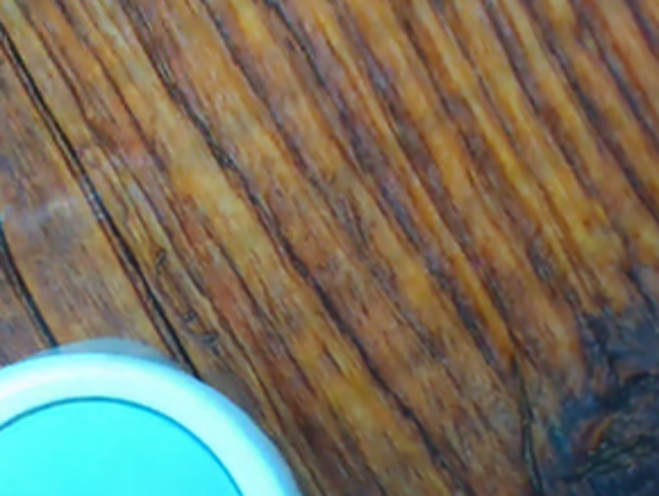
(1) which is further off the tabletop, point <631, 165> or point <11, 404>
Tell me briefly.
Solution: It's point <11, 404>.
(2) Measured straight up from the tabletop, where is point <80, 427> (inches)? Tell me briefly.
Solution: It's 6 in up.
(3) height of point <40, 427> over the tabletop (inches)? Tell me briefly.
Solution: It's 6 in up.
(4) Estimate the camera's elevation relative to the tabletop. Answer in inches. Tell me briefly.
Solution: It's 16 in up.
